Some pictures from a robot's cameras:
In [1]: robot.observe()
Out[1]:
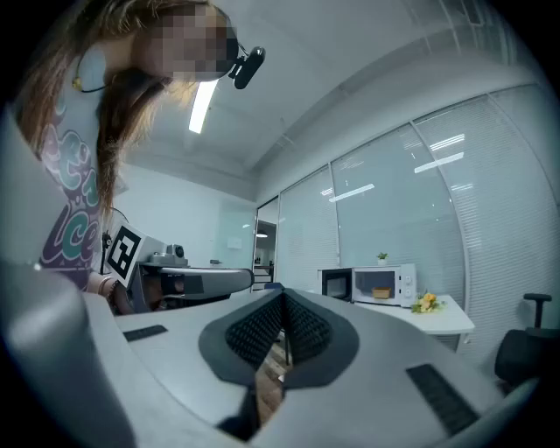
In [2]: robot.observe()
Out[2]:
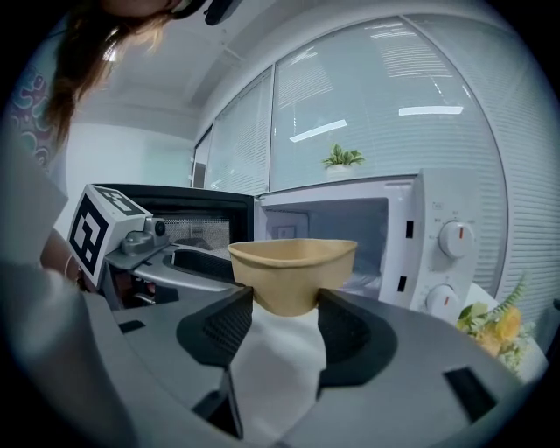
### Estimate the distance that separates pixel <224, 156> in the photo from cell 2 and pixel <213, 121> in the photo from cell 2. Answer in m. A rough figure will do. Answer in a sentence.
They're about 0.9 m apart.

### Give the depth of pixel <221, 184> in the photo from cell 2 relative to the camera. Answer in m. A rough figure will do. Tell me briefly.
Maybe 1.2 m.

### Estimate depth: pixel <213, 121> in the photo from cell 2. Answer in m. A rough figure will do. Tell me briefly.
1.4 m from the camera.

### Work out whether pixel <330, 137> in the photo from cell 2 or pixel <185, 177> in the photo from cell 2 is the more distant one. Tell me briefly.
Pixel <185, 177> in the photo from cell 2, by depth.

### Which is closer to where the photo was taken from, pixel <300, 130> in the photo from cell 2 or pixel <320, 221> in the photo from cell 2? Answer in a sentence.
That would be pixel <320, 221> in the photo from cell 2.

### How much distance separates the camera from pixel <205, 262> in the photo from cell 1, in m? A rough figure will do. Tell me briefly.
About 2.2 m.

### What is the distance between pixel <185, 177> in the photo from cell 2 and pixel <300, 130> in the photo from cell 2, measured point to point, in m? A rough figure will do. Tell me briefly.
roughly 2.2 m

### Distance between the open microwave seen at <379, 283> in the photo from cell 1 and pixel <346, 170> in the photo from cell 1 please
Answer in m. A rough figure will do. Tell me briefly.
Approximately 1.2 m.

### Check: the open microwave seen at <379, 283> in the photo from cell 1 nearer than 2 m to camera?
Yes.

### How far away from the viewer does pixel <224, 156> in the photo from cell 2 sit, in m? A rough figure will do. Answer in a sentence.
It's 1.2 m away.

